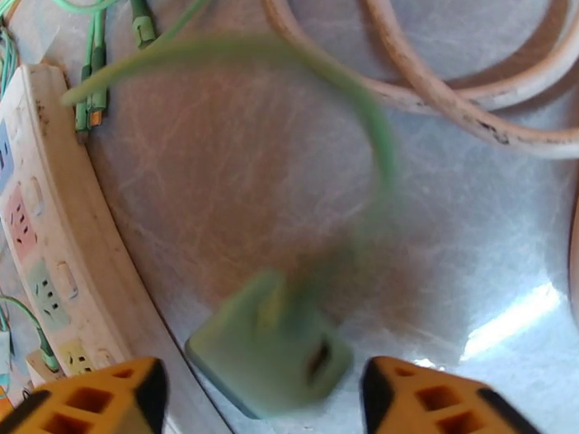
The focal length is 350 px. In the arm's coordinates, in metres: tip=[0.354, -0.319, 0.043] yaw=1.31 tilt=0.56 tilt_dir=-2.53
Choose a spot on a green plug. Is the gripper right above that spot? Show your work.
Green plug: at (269, 345)
Going straight down, the gripper lands at: (278, 353)
Error right in the picture ≈ -0.004 m
Error up in the picture ≈ 0.002 m
Picture right, in the arm's axes = (cos(yaw), sin(yaw)) = (cos(1.31), sin(1.31)) = (0.258, 0.966)
Picture up, in the arm's axes = (-sin(yaw), cos(yaw)) = (-0.966, 0.258)
Move = error right × picture right + error up × picture up = -0.004 × (0.258, 0.966) + 0.002 × (-0.966, 0.258) = (-0.003, -0.003) m
Goal = tip + move = (0.354, -0.319) + (-0.003, -0.003) = (0.351, -0.322) m
Distance to move = √((-0.003)² + (-0.003)²) = 0.004 m
Lined up (within 0.02 m)? 0.004 < 0.02, so yes
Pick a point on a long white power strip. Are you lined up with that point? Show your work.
Long white power strip: at (35, 238)
Going straight down, the gripper lands at: (278, 353)
Error right in the picture ≈ -0.126 m
Error up in the picture ≈ 0.020 m
Picture right, in the arm's axes = (cos(yaw), sin(yaw)) = (cos(1.31), sin(1.31)) = (0.258, 0.966)
Picture up, in the arm's axes = (-sin(yaw), cos(yaw)) = (-0.966, 0.258)
Move = error right × picture right + error up × picture up = -0.126 × (0.258, 0.966) + 0.020 × (-0.966, 0.258) = (-0.052, -0.117) m
Goal = tip + move = (0.354, -0.319) + (-0.052, -0.117) = (0.302, -0.436) m
Distance to move = √((-0.052)² + (-0.117)²) = 0.128 m
Lined up (within 0.02 m)? 0.128 ≥ 0.02, so no
